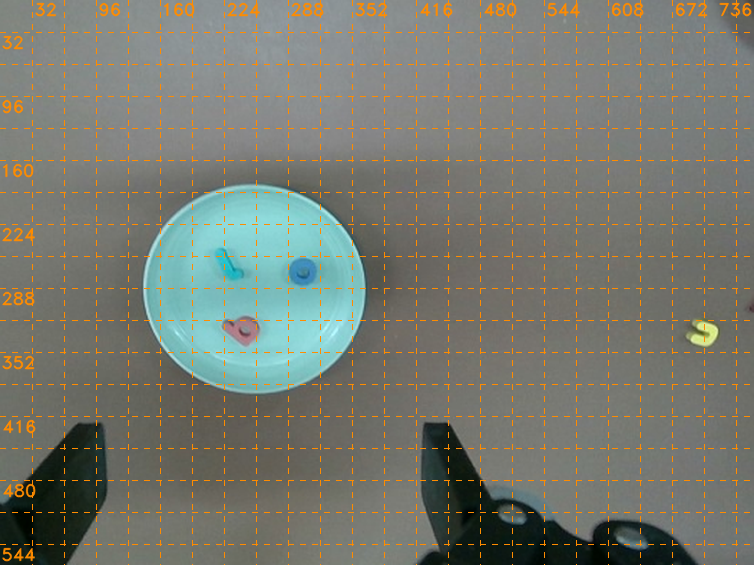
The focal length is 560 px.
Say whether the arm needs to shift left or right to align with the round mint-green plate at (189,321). left
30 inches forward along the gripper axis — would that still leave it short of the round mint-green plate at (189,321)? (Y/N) N
